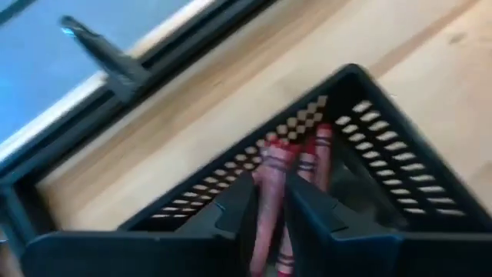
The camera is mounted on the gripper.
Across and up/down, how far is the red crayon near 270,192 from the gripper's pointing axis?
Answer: It's 0.3 centimeters right and 2.5 centimeters down in the gripper's frame.
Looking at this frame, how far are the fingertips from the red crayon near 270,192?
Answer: Around 4.3 centimeters to the red crayon near 270,192.
